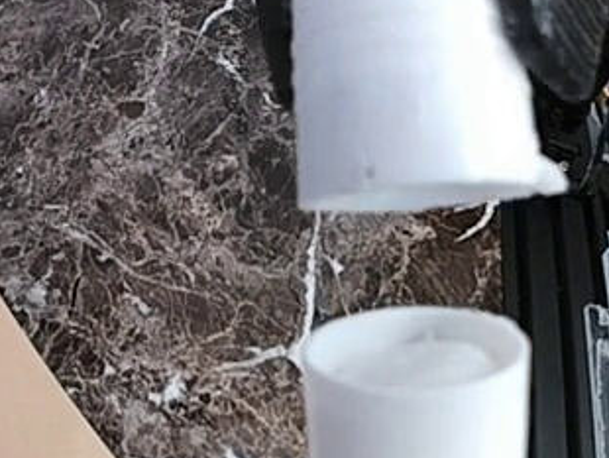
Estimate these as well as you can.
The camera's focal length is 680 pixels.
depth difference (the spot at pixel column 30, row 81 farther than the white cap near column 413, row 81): 33 cm
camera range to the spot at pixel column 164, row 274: 33 cm
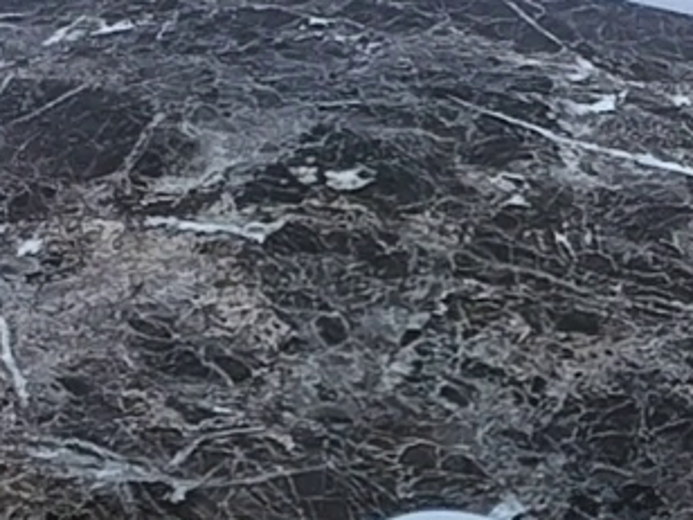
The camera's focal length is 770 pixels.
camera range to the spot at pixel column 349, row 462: 19 cm
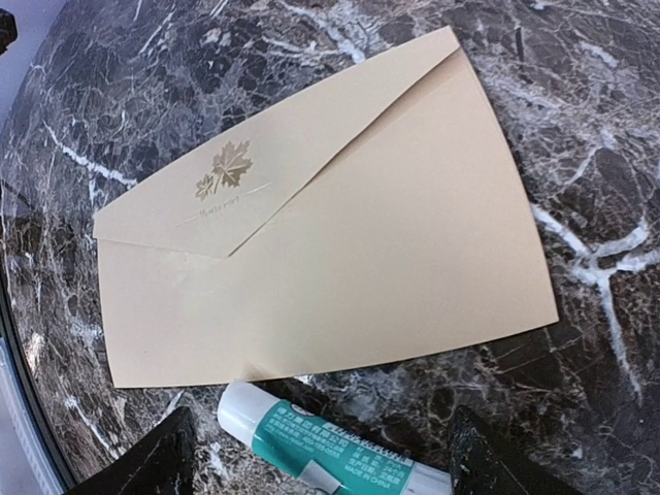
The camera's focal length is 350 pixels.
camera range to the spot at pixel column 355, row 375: 12 cm
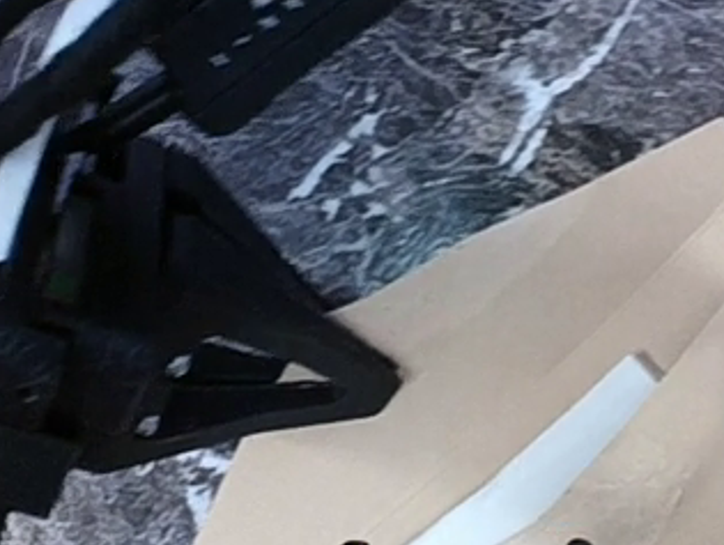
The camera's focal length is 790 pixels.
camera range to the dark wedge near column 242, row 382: 20 cm
